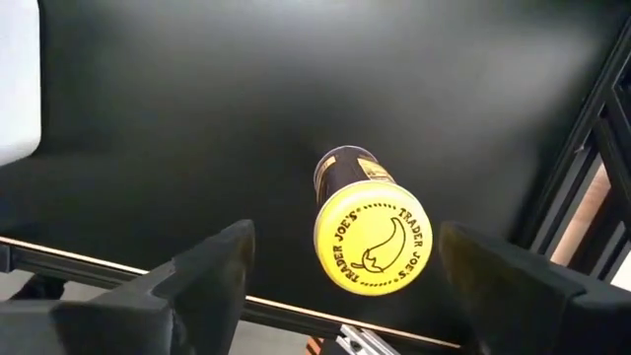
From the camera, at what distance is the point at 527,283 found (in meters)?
0.068

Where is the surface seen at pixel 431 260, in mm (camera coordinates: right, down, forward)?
(93, 67, 264)

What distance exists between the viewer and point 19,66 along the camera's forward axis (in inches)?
7.98

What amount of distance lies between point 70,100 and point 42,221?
0.101 m

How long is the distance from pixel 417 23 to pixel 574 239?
0.673ft

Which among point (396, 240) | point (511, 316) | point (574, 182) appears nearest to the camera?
point (511, 316)

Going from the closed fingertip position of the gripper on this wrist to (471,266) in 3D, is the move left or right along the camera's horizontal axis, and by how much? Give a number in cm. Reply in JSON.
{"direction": "right", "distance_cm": 3.1}

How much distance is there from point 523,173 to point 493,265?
0.660 feet

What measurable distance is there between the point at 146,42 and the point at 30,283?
218mm

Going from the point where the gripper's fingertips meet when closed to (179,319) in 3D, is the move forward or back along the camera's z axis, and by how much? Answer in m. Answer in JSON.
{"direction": "back", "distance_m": 0.050}

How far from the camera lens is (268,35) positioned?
0.213m

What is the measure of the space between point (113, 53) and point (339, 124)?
0.529ft

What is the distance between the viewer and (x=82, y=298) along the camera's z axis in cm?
26.1

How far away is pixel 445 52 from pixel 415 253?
15.1 centimetres

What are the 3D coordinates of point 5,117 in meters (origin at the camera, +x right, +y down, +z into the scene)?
(-0.197, -0.039, 0.199)

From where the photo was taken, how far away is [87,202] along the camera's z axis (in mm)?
244

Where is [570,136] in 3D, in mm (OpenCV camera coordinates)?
(186, -32, 234)

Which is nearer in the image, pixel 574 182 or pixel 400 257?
pixel 400 257

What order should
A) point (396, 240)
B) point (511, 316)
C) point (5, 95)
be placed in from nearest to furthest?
point (511, 316), point (396, 240), point (5, 95)

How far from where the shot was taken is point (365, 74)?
0.221 meters

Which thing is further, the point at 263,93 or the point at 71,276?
the point at 71,276

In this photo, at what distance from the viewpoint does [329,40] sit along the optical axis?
215 millimetres

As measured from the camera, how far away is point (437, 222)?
253mm

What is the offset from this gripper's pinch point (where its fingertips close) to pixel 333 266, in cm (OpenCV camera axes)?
(-0.4, 1.8, 2.6)

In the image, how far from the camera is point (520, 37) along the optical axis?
216 mm

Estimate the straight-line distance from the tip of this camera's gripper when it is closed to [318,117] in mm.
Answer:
135

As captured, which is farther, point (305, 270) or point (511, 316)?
point (305, 270)
